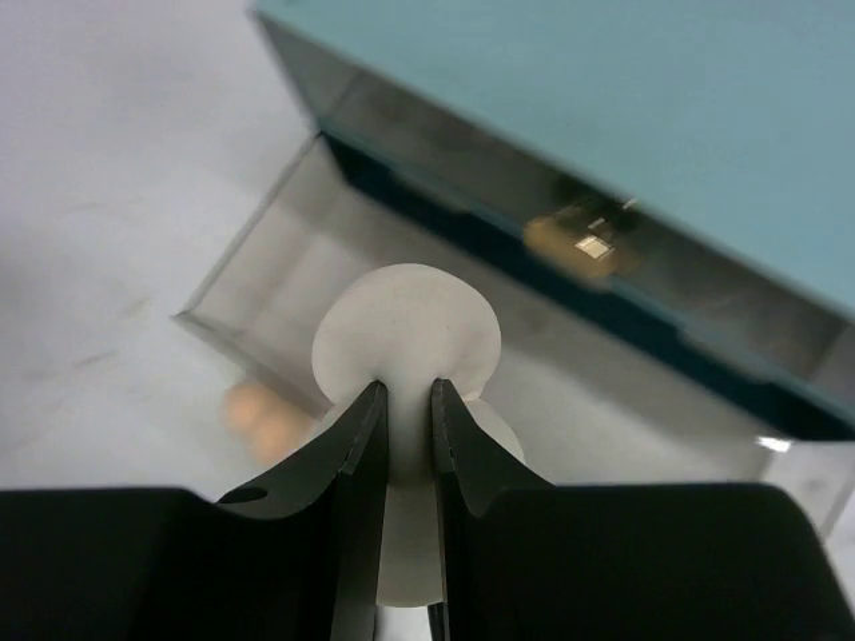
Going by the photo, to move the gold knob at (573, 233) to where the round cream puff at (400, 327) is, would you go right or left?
left
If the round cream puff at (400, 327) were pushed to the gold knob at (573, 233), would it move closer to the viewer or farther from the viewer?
farther
